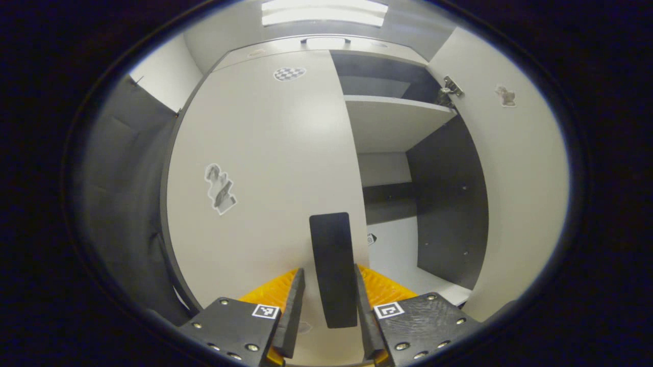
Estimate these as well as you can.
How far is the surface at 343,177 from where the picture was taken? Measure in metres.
The depth is 0.172 metres.
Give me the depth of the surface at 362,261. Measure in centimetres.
About 15.3 centimetres.
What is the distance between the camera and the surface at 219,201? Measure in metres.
The surface at 219,201 sits about 0.163 metres away.
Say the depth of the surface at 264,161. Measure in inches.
Its depth is about 6.8 inches.
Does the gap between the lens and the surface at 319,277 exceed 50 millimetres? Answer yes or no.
Yes.
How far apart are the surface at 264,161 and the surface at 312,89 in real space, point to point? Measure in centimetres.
About 13.7 centimetres, straight-line.
